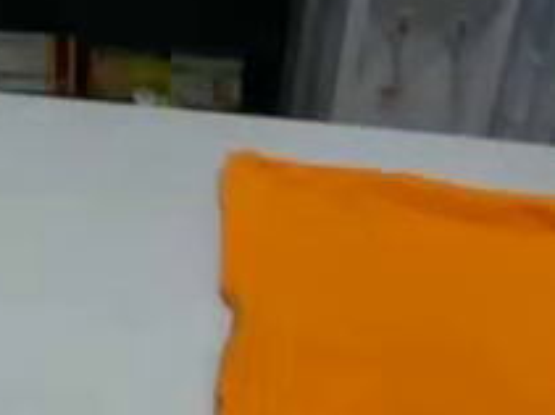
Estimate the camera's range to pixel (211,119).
around 69.3 cm
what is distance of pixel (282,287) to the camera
around 44.1 cm
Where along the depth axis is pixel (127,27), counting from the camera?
around 187.6 cm
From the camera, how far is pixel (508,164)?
around 68.3 cm
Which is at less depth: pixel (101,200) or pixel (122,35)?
pixel (101,200)
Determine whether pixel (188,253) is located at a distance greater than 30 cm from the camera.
yes
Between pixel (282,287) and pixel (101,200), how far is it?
around 15.1 cm
